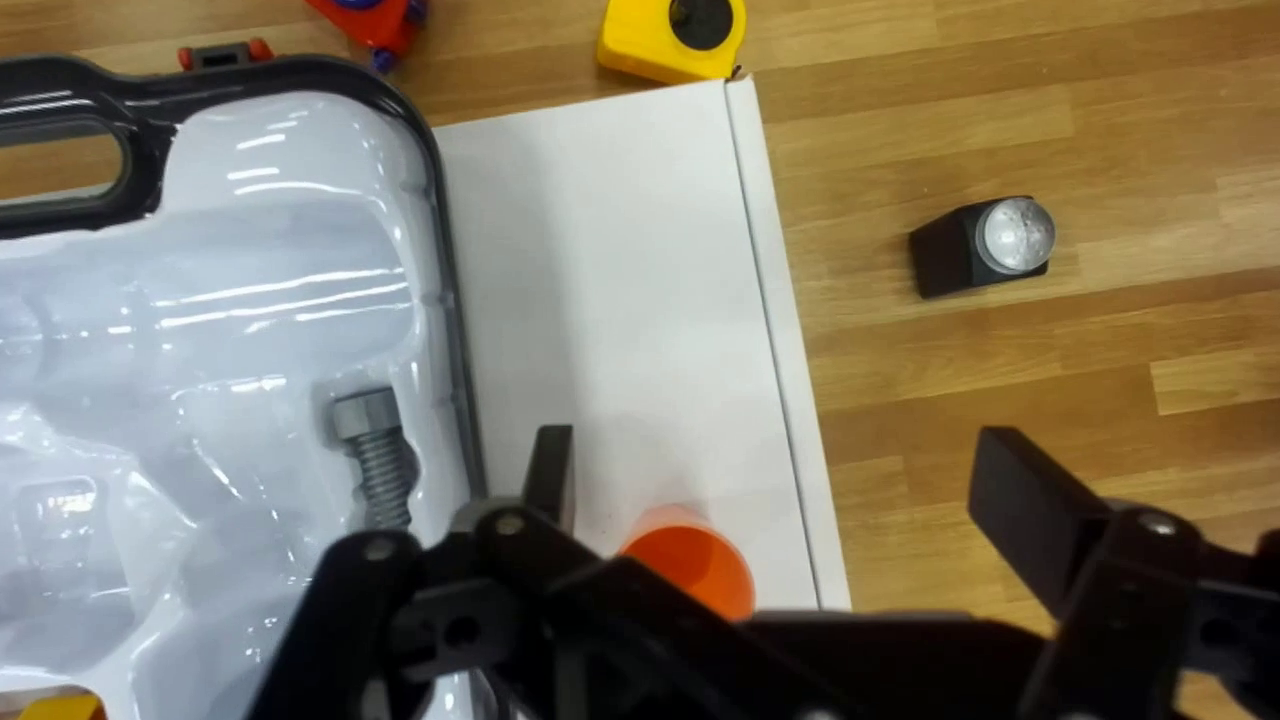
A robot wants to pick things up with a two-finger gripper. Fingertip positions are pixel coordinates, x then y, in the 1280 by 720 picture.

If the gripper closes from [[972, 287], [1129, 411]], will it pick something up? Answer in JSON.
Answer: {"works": false, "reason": "finger_hits_object"}

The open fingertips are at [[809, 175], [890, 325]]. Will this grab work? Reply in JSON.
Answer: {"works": false, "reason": "misses"}

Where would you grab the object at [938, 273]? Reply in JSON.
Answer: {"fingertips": [[894, 196], [1063, 306]]}

